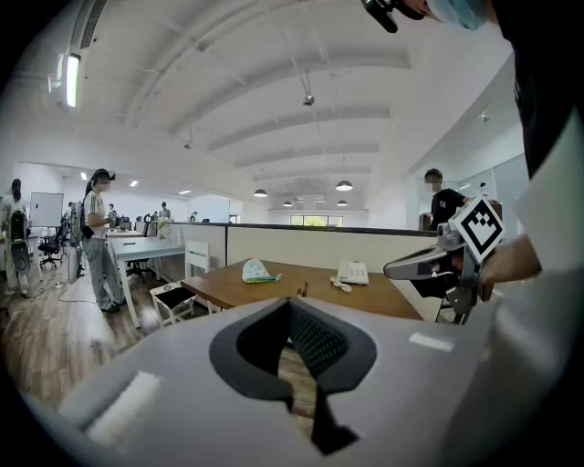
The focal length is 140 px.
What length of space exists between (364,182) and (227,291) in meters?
6.019

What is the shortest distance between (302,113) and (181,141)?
336.2cm

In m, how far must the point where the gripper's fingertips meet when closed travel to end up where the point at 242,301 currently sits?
0.454

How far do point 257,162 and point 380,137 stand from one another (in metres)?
4.005

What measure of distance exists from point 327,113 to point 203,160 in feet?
12.585

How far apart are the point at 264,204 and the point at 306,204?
1.924 metres

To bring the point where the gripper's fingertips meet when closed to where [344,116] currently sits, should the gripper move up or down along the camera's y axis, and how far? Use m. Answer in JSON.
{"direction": "up", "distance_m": 2.835}

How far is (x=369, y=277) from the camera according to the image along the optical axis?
0.716 meters

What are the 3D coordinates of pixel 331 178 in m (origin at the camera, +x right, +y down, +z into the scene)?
(1.717, -2.178, 5.265)

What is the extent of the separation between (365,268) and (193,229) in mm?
1674

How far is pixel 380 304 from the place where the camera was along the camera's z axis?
434mm

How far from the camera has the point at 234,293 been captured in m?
0.523

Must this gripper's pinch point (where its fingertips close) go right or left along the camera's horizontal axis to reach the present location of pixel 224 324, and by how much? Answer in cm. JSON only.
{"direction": "left", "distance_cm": 4.4}

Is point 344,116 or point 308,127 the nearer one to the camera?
point 344,116

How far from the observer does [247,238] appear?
112.1 cm

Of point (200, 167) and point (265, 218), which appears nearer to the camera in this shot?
point (200, 167)

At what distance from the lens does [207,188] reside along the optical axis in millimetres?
4031

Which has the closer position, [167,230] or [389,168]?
[167,230]

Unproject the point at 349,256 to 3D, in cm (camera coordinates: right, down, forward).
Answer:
(39.2, 16.7, 85.8)

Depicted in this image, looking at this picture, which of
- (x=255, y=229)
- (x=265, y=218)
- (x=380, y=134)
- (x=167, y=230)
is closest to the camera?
(x=255, y=229)

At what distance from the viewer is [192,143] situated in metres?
2.960

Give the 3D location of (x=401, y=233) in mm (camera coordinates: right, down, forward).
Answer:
(730, 9, 748)

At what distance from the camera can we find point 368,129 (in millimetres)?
2860

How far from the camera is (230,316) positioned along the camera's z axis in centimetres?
7.2

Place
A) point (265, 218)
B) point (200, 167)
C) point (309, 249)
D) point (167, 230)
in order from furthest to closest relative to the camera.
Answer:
point (265, 218), point (200, 167), point (167, 230), point (309, 249)

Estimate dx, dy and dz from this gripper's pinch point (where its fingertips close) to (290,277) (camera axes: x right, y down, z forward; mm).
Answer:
(-2, 201, 624)

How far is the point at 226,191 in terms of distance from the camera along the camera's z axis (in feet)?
15.261
